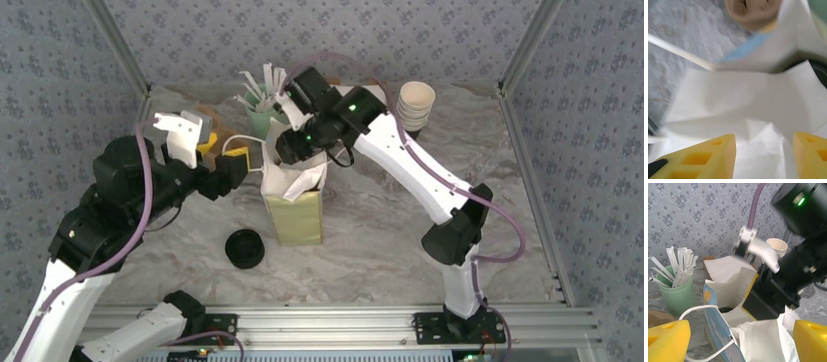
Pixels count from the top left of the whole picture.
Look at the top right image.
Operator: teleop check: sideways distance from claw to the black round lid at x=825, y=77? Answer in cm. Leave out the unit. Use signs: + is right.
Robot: 8.6
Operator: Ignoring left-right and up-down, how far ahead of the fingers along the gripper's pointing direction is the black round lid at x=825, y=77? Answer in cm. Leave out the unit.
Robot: 13.2
